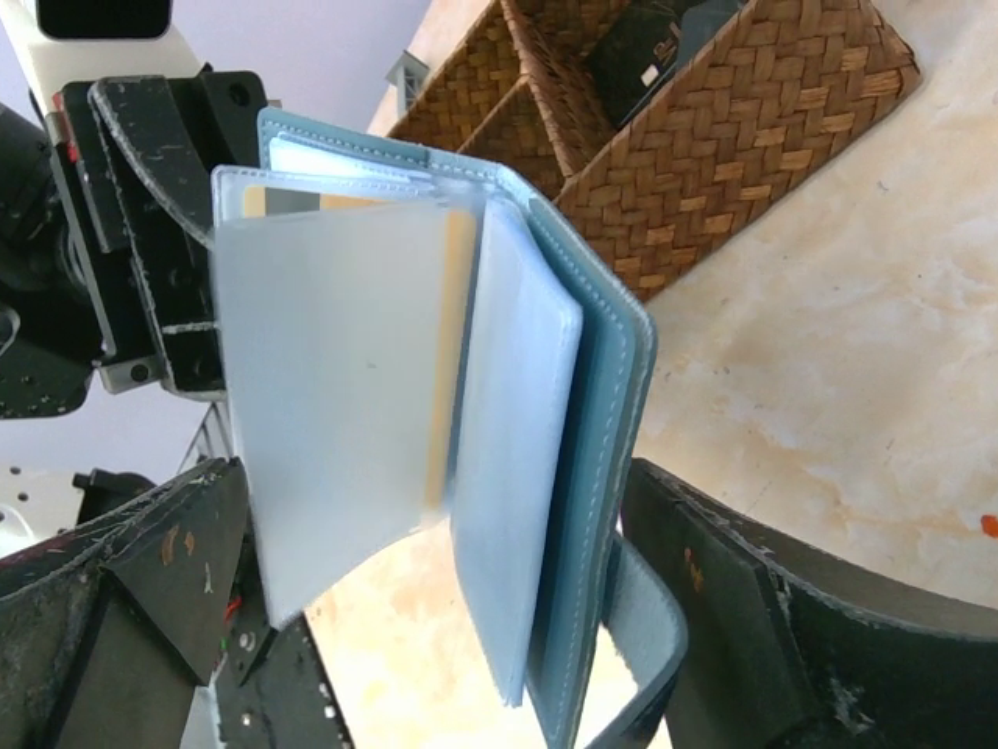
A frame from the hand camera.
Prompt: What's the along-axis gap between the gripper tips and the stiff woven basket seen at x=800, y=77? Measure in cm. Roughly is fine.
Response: 15

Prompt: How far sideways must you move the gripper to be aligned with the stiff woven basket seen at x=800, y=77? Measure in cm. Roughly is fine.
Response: right: 13

